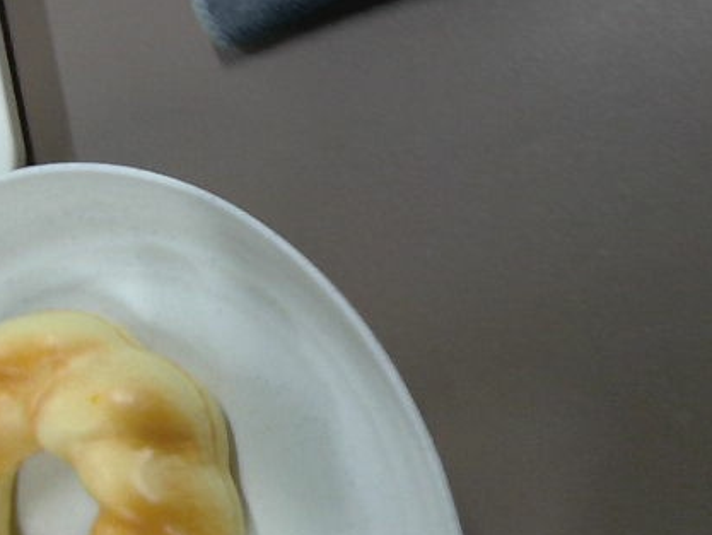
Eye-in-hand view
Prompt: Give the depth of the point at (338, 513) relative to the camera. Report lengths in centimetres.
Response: 19 cm

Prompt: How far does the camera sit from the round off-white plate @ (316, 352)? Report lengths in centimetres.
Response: 20 cm

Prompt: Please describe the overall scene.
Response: A whitish plate holding a golden, ring-shaped item resembling bread or a pastry rests on a plain brownish-grey surface, and both are cut off by the edge of the photo. Part of a dark bluish-grey object is visible at the top, and the edge of a pale object appears at the left. Much of the surface on the right is empty.

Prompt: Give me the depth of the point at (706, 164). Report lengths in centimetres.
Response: 23 cm

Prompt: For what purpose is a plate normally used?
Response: Holding or serving food.

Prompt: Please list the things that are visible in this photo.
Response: A ring-shaped bread or pastry, a whitish plate, a dark bluish-grey object, part of a pale object and a brownish-grey surface.

